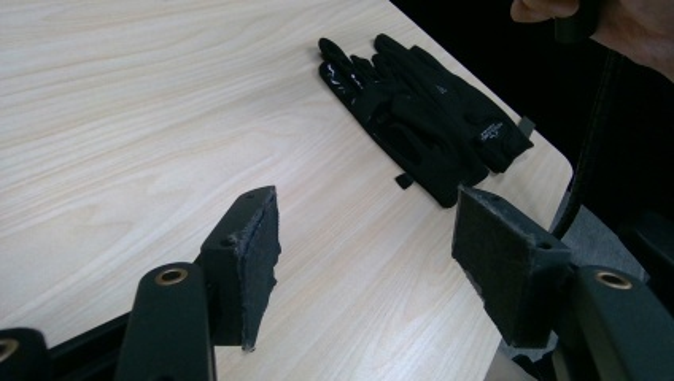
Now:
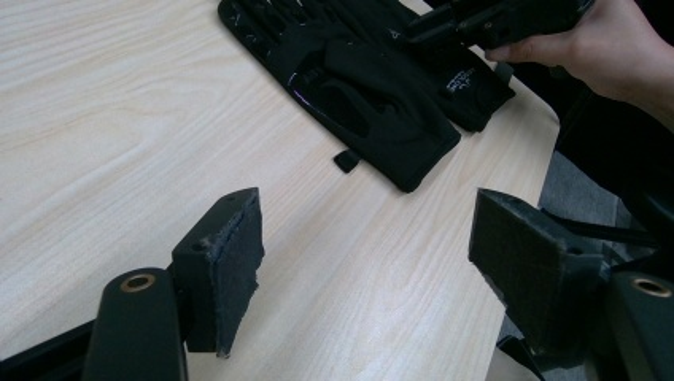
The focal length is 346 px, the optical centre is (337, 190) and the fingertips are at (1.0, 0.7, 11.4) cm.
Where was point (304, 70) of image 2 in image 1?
[377, 114]
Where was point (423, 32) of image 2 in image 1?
[464, 92]
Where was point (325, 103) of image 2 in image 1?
[390, 139]
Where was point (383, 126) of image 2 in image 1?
[431, 158]
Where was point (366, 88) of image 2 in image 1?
[419, 130]
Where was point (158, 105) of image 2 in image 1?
[283, 130]
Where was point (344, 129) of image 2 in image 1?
[403, 158]
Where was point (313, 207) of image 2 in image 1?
[378, 212]
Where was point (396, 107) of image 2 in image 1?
[441, 145]
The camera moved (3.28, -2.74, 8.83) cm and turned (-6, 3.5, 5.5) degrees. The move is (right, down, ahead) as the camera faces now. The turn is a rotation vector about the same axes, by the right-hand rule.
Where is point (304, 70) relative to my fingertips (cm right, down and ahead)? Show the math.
In image 1: (377, 114)
Lens distortion: small
Corrected for the turn = (377, 114) rotated by (6, -3.5, -5.5) degrees = (347, 73)
Shift in x = 347 - 304 = 43 px
Pixels from centre = 347 - 337 = 10 px
Depth = (focal length * move right - pixels from centre * move ahead) / shift = (346 * 3.28 - 10 * 8.83) / 43 = (1134.88 - 88.3) / 43 = 1046.58 / 43 = 24.3 cm
Right of the camera = (x - centre x) * depth / focal length = (304 - 337) * 24.3 / 346 = -2.3 cm
Down from the camera = (y - centre y) * depth / focal length = (70 - 190) * 24.3 / 346 = -8.4 cm
From the fingertips = (right, down, depth) - fingertips = (-2.3, -8.4, 24.3) - (1.0, 0.7, 11.4) = (-3.3, -9.1, 12.9) cm
If I closed now, would that point be between the fingertips? no
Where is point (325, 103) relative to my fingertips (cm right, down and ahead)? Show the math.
In image 1: (390, 139)
Lens distortion: small
Corrected for the turn = (390, 139) rotated by (6, -3.5, -5.5) degrees = (363, 98)
Shift in x = 363 - 325 = 38 px
Pixels from centre = 363 - 337 = 26 px
Depth = (focal length * move right - pixels from centre * move ahead) / shift = (346 * 3.28 - 26 * 8.83) / 38 = (1134.88 - 229.58) / 38 = 905.3 / 38 = 23.8 cm
Right of the camera = (x - centre x) * depth / focal length = (325 - 337) * 23.8 / 346 = -0.8 cm
Down from the camera = (y - centre y) * depth / focal length = (103 - 190) * 23.8 / 346 = -6.0 cm
From the fingertips = (right, down, depth) - fingertips = (-0.8, -6.0, 23.8) - (1.0, 0.7, 11.4) = (-1.8, -6.7, 12.4) cm
If I closed now, would that point be between the fingertips? no
